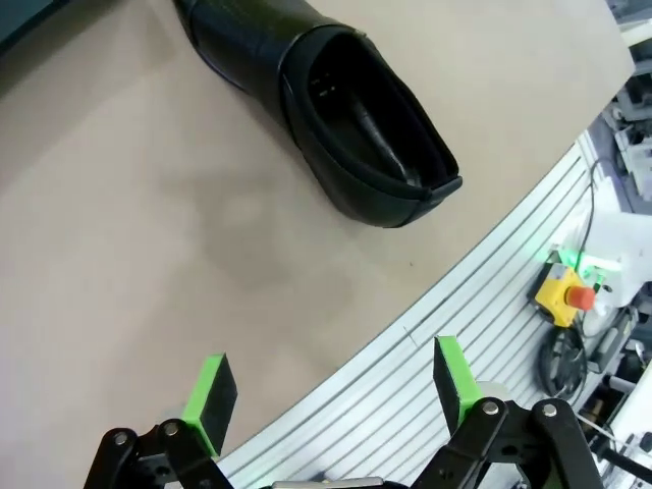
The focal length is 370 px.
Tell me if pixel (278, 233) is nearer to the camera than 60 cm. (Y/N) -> Y
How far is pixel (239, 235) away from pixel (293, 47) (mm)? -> ~140 mm
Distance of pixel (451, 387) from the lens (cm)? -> About 11.9 cm.
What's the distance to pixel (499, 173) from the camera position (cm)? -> Close to 33.7 cm.
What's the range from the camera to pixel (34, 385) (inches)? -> 8.6 in, roughly.
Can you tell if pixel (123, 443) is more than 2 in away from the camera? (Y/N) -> Y
